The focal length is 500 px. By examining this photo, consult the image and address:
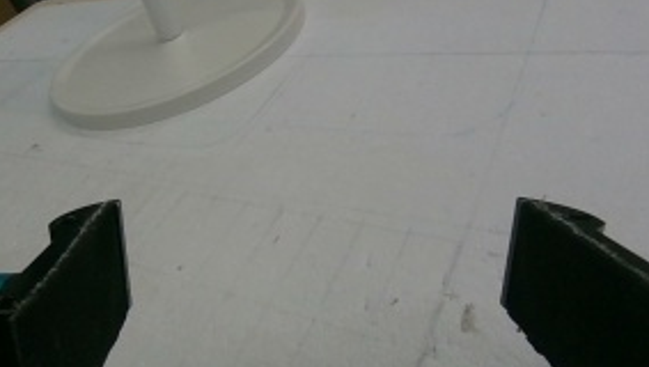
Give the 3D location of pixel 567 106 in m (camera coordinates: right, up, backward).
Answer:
(0.101, 0.032, -0.226)

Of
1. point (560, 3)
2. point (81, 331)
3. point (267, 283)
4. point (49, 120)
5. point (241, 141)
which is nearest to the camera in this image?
point (81, 331)

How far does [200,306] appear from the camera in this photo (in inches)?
7.25

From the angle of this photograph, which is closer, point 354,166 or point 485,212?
point 485,212

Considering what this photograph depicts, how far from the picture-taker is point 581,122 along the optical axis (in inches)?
8.50

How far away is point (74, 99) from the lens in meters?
0.337

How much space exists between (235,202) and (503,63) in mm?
151

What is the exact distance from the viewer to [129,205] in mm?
244

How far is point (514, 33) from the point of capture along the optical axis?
0.283 meters

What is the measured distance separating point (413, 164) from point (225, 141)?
0.105 metres

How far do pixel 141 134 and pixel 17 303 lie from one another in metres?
0.252

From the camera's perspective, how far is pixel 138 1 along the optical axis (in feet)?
1.669

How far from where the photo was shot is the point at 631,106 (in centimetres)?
21.7

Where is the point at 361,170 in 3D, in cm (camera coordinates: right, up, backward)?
(1.5, 0.5, -22.3)

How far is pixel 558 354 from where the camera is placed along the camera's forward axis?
91 millimetres

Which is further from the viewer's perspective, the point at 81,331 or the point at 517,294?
the point at 517,294

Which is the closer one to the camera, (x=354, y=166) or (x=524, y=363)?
(x=524, y=363)

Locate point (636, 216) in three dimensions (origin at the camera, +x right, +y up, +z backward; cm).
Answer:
(10.0, -1.1, -17.4)

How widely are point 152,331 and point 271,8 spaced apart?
25.9cm

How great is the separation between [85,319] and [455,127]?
0.188 metres

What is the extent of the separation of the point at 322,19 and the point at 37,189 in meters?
0.220

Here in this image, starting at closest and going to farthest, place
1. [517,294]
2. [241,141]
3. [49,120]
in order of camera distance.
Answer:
[517,294] < [241,141] < [49,120]

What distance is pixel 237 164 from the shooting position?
0.249 meters
